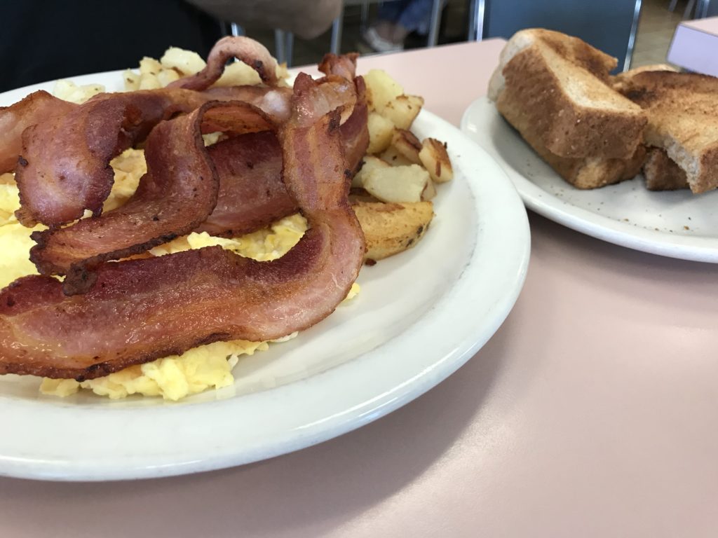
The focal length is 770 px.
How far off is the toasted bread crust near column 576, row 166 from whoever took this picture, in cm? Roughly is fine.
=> Roughly 43 centimeters from the viewpoint.
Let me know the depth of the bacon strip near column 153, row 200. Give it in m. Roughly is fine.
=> The depth is 0.32 meters.
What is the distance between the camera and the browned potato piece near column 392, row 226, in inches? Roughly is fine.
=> I'd estimate 14 inches.
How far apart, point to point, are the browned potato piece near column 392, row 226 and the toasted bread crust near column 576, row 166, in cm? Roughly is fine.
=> ~14 centimeters
